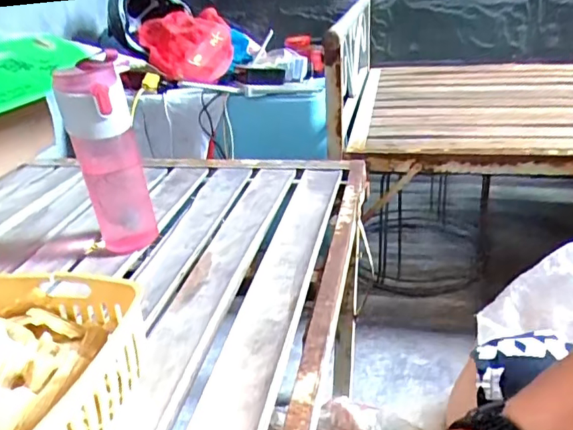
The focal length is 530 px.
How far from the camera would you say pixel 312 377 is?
448mm

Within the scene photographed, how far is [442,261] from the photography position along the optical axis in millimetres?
1341

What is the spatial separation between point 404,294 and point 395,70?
770 mm

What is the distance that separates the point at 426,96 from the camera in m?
1.335

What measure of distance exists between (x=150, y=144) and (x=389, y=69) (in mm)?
787

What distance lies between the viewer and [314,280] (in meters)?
0.584

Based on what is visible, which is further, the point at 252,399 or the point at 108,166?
the point at 108,166

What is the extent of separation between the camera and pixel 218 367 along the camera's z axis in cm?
47.8

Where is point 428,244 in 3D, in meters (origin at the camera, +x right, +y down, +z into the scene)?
(0.383, 0.078, 1.421)

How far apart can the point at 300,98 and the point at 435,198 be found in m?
0.644

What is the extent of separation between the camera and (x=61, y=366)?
0.390 meters

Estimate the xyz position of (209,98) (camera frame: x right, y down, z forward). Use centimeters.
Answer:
(-17.9, -27.2, 122.0)

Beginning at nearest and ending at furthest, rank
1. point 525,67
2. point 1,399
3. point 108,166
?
point 1,399
point 108,166
point 525,67

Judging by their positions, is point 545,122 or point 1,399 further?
point 545,122

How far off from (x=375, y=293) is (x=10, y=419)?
0.932 metres

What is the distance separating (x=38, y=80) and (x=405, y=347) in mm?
804

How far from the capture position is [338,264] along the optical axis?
0.603 metres

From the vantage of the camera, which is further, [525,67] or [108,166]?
[525,67]

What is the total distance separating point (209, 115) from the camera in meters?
1.247

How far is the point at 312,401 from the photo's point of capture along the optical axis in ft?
1.410

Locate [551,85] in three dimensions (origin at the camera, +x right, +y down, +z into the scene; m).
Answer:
(0.685, -0.334, 1.362)

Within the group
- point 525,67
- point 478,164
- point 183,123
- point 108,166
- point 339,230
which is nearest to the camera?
point 108,166

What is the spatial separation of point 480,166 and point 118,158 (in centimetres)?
66.7
